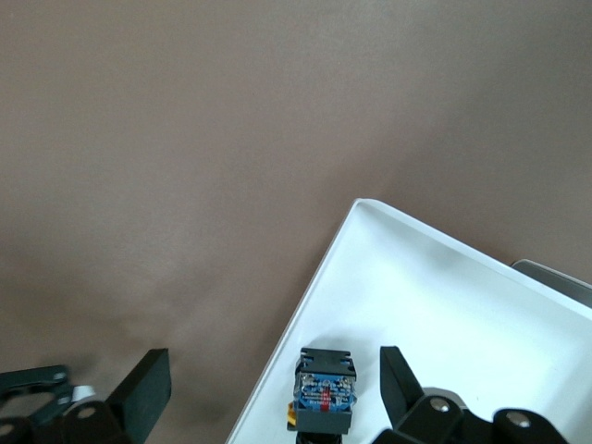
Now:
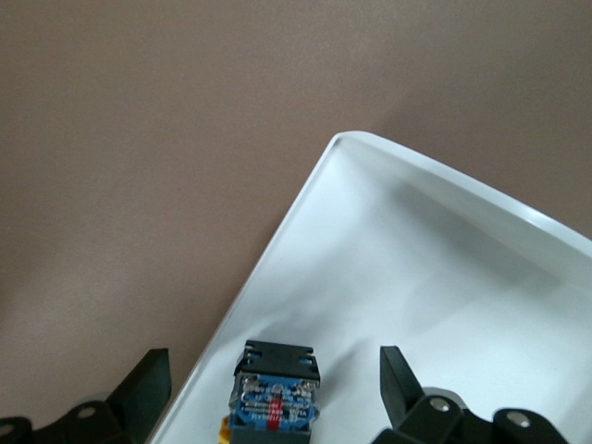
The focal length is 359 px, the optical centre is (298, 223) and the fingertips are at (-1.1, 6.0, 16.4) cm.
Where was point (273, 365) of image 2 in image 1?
[322, 367]
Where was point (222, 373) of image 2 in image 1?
[286, 371]
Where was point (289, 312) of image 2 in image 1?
[331, 326]
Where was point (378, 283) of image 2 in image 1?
[396, 302]
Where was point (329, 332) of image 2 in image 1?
[361, 340]
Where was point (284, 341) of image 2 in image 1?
[328, 348]
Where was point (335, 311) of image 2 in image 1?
[365, 324]
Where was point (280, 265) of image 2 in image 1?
[322, 294]
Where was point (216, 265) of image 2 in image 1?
[271, 284]
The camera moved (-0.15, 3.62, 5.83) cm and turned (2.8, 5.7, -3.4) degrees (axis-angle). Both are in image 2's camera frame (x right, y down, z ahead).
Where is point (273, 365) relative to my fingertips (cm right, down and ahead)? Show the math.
In image 1: (322, 367)
Lens distortion: small
Corrected for the turn = (322, 367) rotated by (-2.8, -5.7, 3.4) degrees = (277, 388)
Parallax in y = 388 - 365 = 23 px
Pixels from centre = 388 - 223 = 165 px
Depth = (focal length * move down - pixels from centre * move ahead) / parallax = (359 * 3.62 - 165 * 5.83) / 23 = (1299.58 - 961.95) / 23 = 337.63 / 23 = 14.7 cm
Right of the camera = (x - centre x) * depth / focal length = (273 - 298) * 14.7 / 359 = -1.0 cm
Down from the camera = (y - centre y) * depth / focal length = (365 - 223) * 14.7 / 359 = 5.8 cm
From the fingertips = (right, down, depth) - fingertips = (-1.0, 5.8, 14.7) - (-1.1, 6.0, 16.4) = (0.1, -0.2, -1.7) cm
Would closing now pinch that exact spot? yes
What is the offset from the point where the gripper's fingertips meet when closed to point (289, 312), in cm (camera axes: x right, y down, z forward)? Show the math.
In image 1: (331, 326)
Lens distortion: small
Corrected for the turn = (331, 326) rotated by (-2.8, -5.7, 3.4) degrees = (289, 346)
Parallax in y = 346 - 312 = 34 px
Pixels from centre = 346 - 223 = 123 px
Depth = (focal length * move down - pixels from centre * move ahead) / parallax = (359 * 3.62 - 123 * 5.83) / 34 = (1299.58 - 717.09) / 34 = 582.49 / 34 = 17.1 cm
Right of the camera = (x - centre x) * depth / focal length = (289 - 298) * 17.1 / 359 = -0.4 cm
Down from the camera = (y - centre y) * depth / focal length = (312 - 223) * 17.1 / 359 = 4.2 cm
From the fingertips = (right, down, depth) - fingertips = (-0.4, 4.2, 17.1) - (-1.1, 6.0, 16.4) = (0.7, -1.8, 0.7) cm
Would closing now pinch that exact spot? maybe
